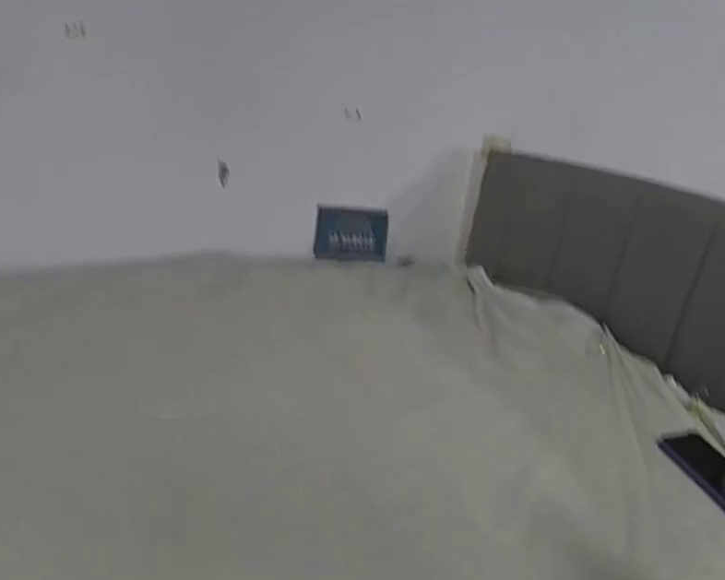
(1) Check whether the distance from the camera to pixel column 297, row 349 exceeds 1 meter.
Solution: no
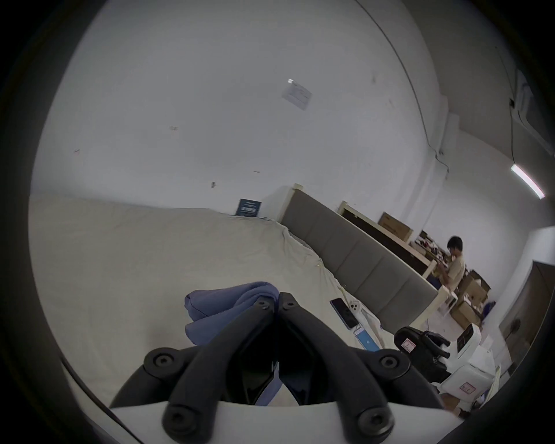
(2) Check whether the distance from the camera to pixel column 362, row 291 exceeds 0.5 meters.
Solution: yes
